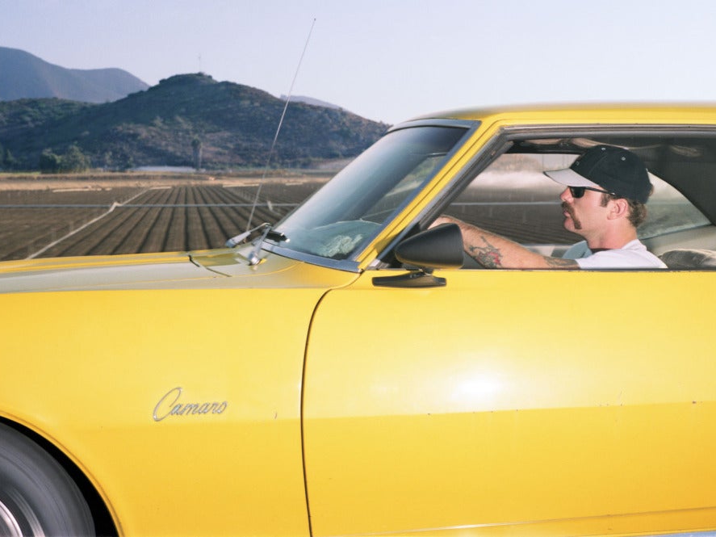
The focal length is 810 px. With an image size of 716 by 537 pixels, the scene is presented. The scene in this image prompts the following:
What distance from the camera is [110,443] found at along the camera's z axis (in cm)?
204

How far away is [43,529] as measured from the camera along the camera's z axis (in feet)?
6.75

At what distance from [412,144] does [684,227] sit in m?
1.64

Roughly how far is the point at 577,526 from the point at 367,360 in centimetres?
72

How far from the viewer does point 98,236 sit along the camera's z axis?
35.0m

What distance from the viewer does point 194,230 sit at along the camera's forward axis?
126 ft

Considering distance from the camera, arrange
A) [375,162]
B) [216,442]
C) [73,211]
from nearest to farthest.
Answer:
[216,442]
[375,162]
[73,211]

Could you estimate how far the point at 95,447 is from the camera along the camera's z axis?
2037mm

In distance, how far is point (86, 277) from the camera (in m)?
2.52

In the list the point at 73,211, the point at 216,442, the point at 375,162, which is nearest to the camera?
the point at 216,442

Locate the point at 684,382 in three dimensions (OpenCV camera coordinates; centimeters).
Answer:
(87, 30, 212)

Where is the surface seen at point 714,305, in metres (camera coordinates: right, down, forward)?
(1.00, 0.10, 2.23)

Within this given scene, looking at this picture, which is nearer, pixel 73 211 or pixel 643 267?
pixel 643 267

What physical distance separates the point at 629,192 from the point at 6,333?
6.34 ft

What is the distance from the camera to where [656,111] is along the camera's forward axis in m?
2.45

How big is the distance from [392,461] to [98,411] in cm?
75

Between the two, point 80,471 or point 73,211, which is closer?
point 80,471

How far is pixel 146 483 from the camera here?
81.1 inches

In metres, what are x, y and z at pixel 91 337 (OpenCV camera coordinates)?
(-0.68, 0.18, 2.10)

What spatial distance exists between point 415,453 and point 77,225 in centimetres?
4157

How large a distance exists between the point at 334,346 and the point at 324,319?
0.08 metres

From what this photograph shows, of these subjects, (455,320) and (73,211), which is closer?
(455,320)

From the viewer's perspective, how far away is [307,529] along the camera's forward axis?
82.0 inches
